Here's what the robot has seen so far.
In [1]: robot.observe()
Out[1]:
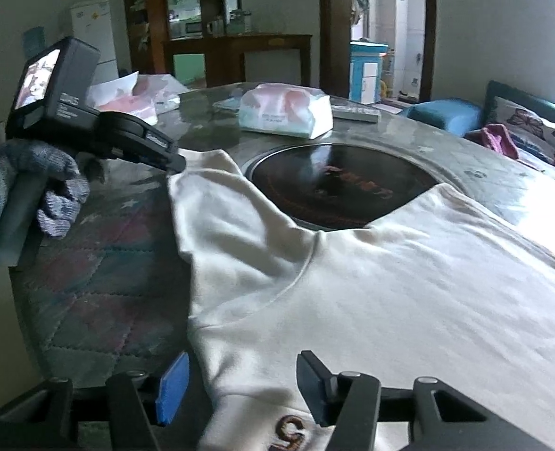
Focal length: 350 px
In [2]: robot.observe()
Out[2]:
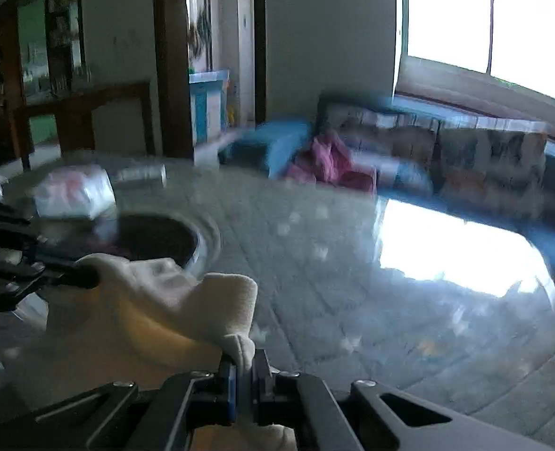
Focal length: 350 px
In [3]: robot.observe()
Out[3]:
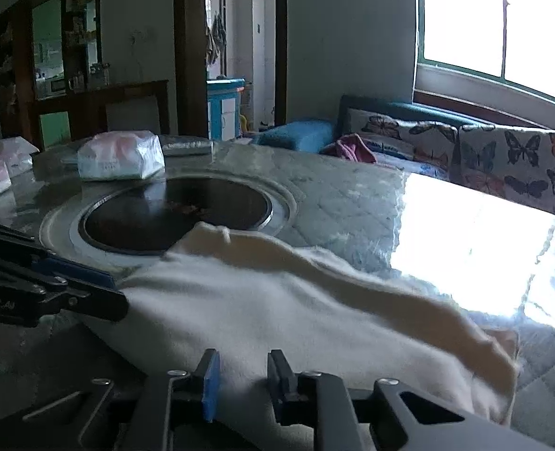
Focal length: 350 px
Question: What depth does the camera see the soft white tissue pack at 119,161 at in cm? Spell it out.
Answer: forty-eight centimetres

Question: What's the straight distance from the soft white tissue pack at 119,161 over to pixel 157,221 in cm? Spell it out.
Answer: seventeen centimetres

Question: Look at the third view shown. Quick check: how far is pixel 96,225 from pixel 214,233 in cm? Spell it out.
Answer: seventeen centimetres

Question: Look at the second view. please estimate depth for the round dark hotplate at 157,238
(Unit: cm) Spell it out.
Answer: forty-seven centimetres

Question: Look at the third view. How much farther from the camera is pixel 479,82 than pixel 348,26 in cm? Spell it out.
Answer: twenty-nine centimetres

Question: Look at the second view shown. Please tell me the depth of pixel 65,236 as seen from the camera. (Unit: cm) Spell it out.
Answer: forty-seven centimetres

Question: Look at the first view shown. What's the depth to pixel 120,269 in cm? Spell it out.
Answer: twenty-five centimetres

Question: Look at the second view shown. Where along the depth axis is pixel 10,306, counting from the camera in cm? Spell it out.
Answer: seventeen centimetres

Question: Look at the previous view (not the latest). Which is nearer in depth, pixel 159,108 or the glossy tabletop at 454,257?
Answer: the glossy tabletop at 454,257

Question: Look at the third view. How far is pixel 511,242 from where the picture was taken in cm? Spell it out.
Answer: thirty-eight centimetres

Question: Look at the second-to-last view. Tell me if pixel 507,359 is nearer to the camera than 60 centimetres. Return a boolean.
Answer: true

